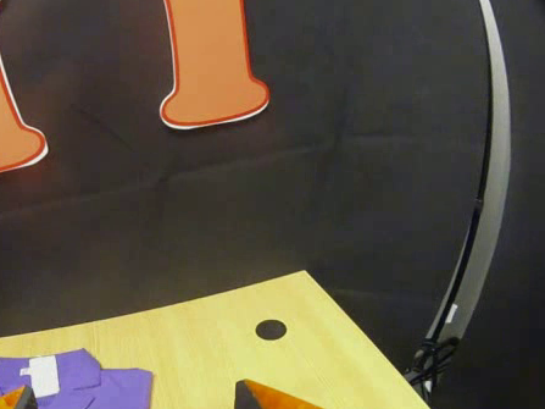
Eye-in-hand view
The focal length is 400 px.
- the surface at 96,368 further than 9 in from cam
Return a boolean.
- True
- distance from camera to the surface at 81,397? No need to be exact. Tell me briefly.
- 19 in, roughly.
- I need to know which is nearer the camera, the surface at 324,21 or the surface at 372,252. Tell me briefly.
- The surface at 324,21 sits closer.
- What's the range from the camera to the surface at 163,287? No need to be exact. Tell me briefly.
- It's about 27 in away.
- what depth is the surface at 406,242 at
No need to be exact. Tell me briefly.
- 32 in or so.
